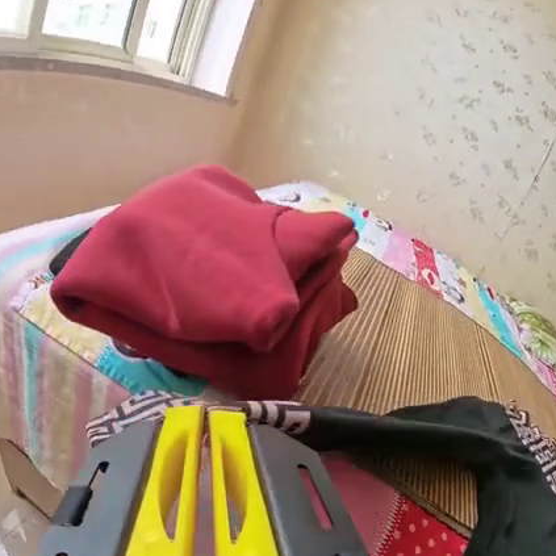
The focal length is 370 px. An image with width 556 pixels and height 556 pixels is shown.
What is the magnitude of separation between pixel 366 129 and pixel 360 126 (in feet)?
0.106

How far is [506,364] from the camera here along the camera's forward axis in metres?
1.094

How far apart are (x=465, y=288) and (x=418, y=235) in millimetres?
497

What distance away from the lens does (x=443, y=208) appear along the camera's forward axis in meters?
2.061

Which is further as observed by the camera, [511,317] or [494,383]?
[511,317]

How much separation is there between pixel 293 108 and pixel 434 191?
917 millimetres

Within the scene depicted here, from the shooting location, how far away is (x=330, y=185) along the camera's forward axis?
227.2 cm

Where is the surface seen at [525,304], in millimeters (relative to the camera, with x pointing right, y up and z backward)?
(1343, -32, -1845)

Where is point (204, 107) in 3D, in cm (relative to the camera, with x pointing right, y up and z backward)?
(-34.6, 92.9, -193.8)

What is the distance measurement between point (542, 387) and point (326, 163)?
1.627m

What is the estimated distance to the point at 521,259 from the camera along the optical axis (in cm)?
192.4

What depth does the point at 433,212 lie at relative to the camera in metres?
2.089

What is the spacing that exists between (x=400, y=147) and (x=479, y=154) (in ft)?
1.408

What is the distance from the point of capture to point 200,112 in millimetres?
1933

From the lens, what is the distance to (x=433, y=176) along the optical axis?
2.052 metres

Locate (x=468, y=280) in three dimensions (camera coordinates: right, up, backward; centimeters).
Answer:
(99.6, 4.8, -188.9)

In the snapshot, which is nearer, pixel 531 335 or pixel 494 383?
pixel 494 383

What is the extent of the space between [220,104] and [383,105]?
87.8 cm

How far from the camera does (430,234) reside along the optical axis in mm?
2117

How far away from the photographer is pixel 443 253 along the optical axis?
6.920 feet
